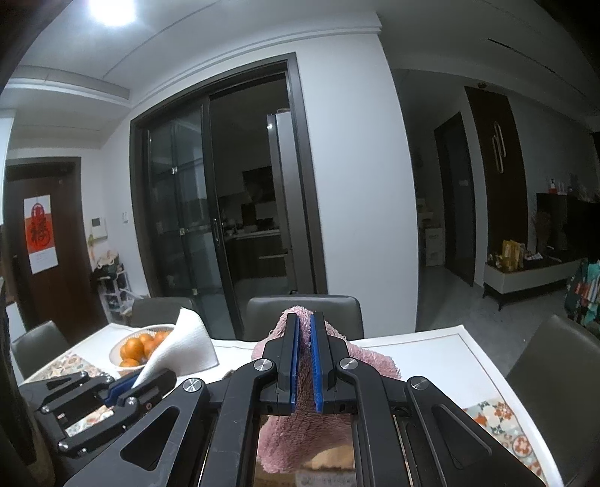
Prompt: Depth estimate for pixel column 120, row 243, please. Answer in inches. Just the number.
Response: 65.9

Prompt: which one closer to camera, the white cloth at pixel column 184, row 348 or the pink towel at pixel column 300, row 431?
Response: pink towel

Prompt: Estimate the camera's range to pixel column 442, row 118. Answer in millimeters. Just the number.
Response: 2265

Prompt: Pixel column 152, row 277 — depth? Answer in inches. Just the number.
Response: 68.3

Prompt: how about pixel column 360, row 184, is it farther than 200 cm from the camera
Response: No

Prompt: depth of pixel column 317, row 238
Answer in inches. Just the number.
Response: 54.3

